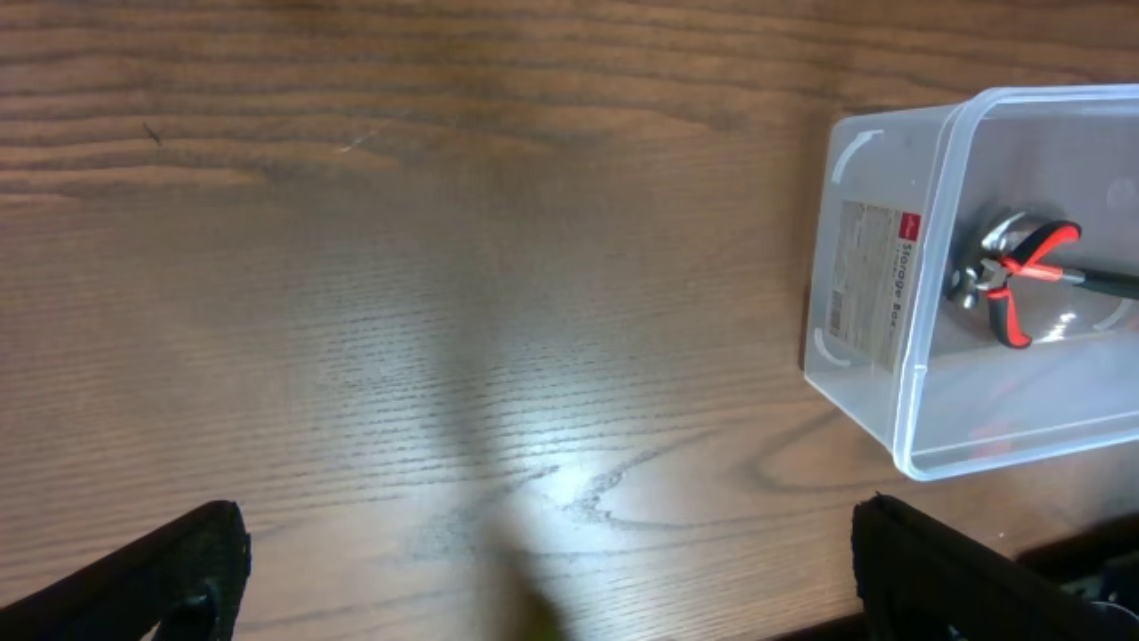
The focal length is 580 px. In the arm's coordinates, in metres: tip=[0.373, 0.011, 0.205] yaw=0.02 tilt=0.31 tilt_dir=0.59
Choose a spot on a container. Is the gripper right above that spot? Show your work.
Container: pixel (974, 406)
Going straight down, the gripper lands at: (459, 270)
Error right in the image ≈ 0.370 m
Error up in the image ≈ -0.116 m
Image right, in the arm's axes = (cos(yaw), sin(yaw)) = (cos(0.02), sin(0.02)) = (1.000, 0.020)
Image up, in the arm's axes = (-sin(yaw), cos(yaw)) = (-0.020, 1.000)
Move = error right · image right + error up · image up = 0.370 · (1.000, 0.020) + (-0.116) · (-0.020, 1.000) = (0.372, -0.109) m
Target = tip + move = (0.373, 0.011) + (0.372, -0.109) = (0.745, -0.098) m
Distance to move = √(0.372² + (-0.109)²) = 0.388 m
Lined up (within 0.02 m)? 0.388 ≥ 0.02, so no
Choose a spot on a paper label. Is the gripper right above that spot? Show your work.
Paper label: pixel (876, 260)
Going straight down, the gripper lands at: (459, 270)
Error right in the image ≈ 0.202 m
Error up in the image ≈ 0.009 m
Image right, in the arm's axes = (cos(yaw), sin(yaw)) = (cos(0.02), sin(0.02)) = (1.000, 0.020)
Image up, in the arm's axes = (-sin(yaw), cos(yaw)) = (-0.020, 1.000)
Move = error right · image right + error up · image up = 0.202 · (1.000, 0.020) + 0.009 · (-0.020, 1.000) = (0.202, 0.013) m
Target = tip + move = (0.373, 0.011) + (0.202, 0.013) = (0.575, 0.024) m
Distance to move = √(0.202² + 0.013²) = 0.202 m
Lined up (within 0.02 m)? 0.202 ≥ 0.02, so no
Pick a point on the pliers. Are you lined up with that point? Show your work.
Pliers: pixel (1058, 232)
Going straight down, the gripper lands at: (459, 270)
Error right in the image ≈ 0.368 m
Error up in the image ≈ 0.017 m
Image right, in the arm's axes = (cos(yaw), sin(yaw)) = (cos(0.02), sin(0.02)) = (1.000, 0.020)
Image up, in the arm's axes = (-sin(yaw), cos(yaw)) = (-0.020, 1.000)
Move = error right · image right + error up · image up = 0.368 · (1.000, 0.020) + 0.017 · (-0.020, 1.000) = (0.368, 0.024) m
Target = tip + move = (0.373, 0.011) + (0.368, 0.024) = (0.741, 0.035) m
Distance to move = √(0.368² + 0.024²) = 0.369 m
Lined up (within 0.02 m)? 0.369 ≥ 0.02, so no
